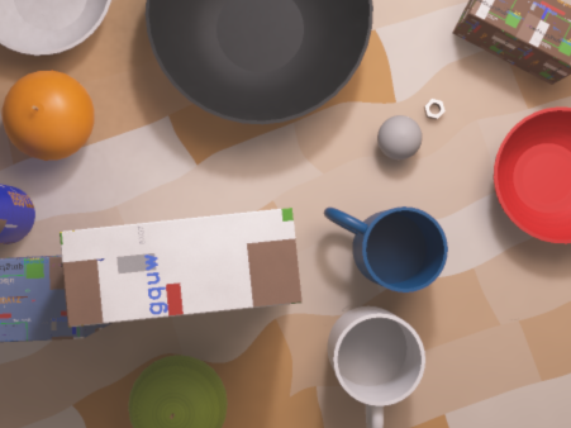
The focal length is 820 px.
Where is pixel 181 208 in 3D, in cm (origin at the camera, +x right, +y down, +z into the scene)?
(-9.5, -0.5, 75.4)

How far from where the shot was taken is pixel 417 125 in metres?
0.729

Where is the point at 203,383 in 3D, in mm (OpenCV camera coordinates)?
(-68, 140, 685)

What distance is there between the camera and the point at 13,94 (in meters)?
0.691

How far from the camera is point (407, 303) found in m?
0.755

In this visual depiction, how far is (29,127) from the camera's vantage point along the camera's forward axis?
684mm

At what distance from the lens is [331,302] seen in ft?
2.473

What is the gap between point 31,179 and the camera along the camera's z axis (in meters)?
0.752

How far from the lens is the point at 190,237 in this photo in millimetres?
535

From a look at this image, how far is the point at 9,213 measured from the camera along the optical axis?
67.2 centimetres

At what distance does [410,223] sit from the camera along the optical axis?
0.753 metres
